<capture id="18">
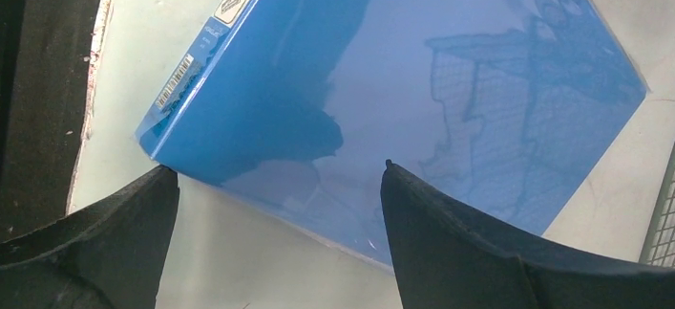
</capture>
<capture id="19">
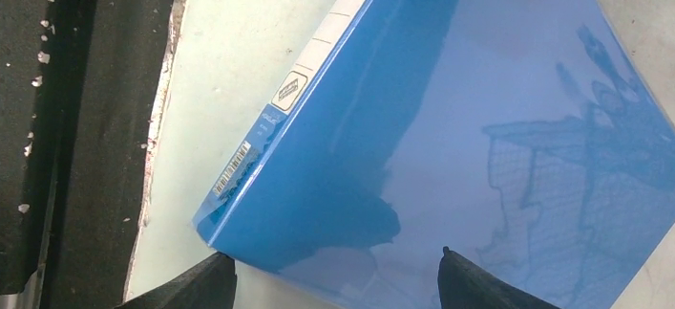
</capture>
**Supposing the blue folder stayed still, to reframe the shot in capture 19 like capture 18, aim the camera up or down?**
down

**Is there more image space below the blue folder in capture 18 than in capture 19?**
yes

